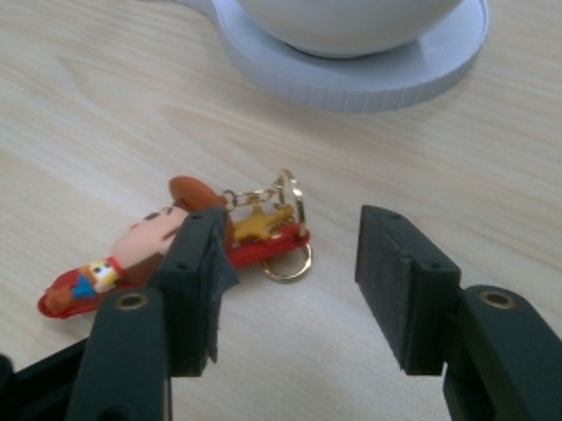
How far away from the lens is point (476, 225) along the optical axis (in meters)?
0.184

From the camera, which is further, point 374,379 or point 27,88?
point 27,88

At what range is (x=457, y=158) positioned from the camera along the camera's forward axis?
0.204 meters

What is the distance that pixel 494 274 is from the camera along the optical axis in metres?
0.171

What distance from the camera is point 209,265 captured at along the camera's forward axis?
8.1 centimetres

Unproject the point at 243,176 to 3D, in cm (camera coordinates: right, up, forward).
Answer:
(-1.9, 1.7, 19.2)

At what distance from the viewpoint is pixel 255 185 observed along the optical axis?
189 millimetres

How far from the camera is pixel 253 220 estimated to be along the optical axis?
0.536ft

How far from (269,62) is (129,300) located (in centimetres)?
18.1

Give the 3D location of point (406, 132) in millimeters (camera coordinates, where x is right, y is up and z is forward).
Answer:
(68, 42, 211)

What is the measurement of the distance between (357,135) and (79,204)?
5.75 inches

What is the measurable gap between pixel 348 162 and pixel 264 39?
0.302ft

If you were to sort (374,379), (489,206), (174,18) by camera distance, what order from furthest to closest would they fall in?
(174,18) > (489,206) > (374,379)

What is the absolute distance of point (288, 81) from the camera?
209 mm

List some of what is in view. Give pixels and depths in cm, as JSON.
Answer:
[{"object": "keychain", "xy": [150, 241], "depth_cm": 13.4}]

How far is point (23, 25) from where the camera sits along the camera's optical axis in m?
0.245

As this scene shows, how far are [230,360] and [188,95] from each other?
5.84 inches

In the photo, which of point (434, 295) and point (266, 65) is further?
point (266, 65)
